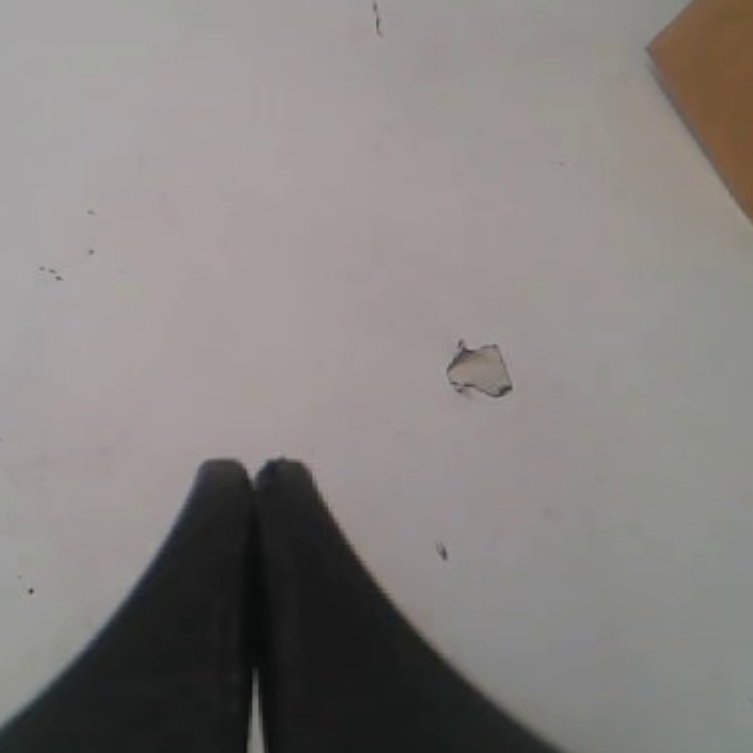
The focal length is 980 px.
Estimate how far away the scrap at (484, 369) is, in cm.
31.6
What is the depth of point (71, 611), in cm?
24.1
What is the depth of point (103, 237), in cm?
33.6
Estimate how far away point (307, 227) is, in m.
0.353
